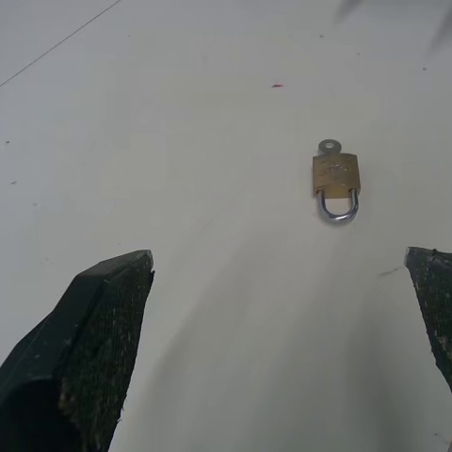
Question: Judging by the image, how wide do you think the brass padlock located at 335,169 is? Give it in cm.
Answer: 2.3

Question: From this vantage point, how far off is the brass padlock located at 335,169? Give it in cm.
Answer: 18.9

